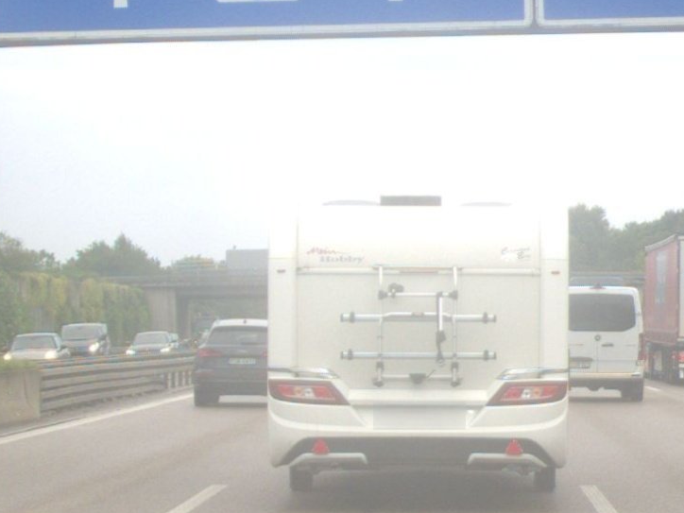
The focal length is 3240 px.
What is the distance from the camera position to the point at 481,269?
2500 centimetres

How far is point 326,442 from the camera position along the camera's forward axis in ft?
81.6

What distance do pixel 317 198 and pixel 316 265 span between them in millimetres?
598

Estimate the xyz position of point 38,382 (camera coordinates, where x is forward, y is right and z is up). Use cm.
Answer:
(4874, -455, -188)

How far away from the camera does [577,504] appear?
27245 mm

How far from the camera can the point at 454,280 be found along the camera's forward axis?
24988mm

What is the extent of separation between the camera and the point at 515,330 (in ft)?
81.8

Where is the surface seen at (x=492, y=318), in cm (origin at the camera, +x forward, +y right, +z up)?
(2476, 115, -47)

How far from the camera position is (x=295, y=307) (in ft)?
81.8

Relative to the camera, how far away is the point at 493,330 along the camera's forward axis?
2494cm

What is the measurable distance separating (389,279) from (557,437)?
178 cm

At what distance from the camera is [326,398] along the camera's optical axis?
24.9m

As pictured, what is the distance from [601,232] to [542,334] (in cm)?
90

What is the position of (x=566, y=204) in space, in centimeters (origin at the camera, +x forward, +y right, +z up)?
(2523, 175, 40)

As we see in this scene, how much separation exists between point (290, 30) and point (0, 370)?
745cm

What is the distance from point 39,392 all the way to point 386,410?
24.3m

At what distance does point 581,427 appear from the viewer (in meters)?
24.8
